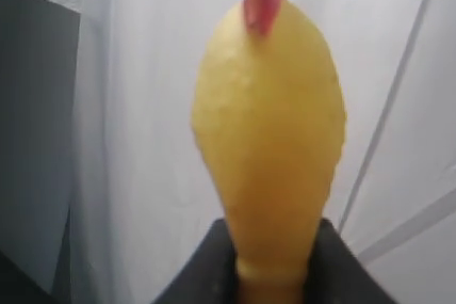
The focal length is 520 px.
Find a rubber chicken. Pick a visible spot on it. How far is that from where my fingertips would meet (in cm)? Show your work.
Where the fingertips would meet: at (268, 254), depth ≈ 12.0 cm
Rubber chicken: at (269, 113), depth ≈ 8.4 cm
Forward = object depth - fingertip depth = 8.4 - 12.0 = -3.6 cm
Right of the fingertips ≈ 0.0 cm
Down from the fingertips ≈ -3.2 cm
Straight-line distance = sqrt(forward^2 + right^2 + down^2) = sqrt((-3.6)^2 + 0.0^2 + (-3.2)^2) = 4.8 cm
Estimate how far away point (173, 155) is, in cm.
55.8
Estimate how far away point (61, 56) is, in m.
0.941
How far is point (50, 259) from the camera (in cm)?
98.3
